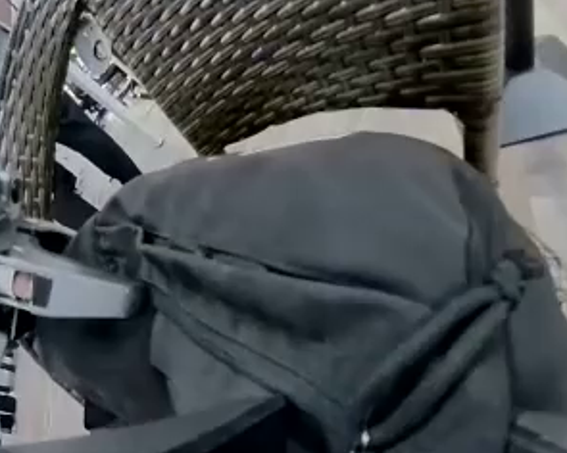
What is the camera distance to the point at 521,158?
0.488 metres

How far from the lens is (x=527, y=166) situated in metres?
0.472

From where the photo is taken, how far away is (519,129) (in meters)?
0.517

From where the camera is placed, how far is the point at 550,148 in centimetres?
45.2

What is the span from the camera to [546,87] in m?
0.510

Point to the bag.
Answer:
(300, 248)

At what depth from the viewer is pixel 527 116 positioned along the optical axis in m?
0.514

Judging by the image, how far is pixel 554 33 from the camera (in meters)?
0.566

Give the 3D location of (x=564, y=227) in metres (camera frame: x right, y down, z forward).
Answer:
(0.519, -0.012, 0.378)

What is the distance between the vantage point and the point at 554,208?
40.3cm
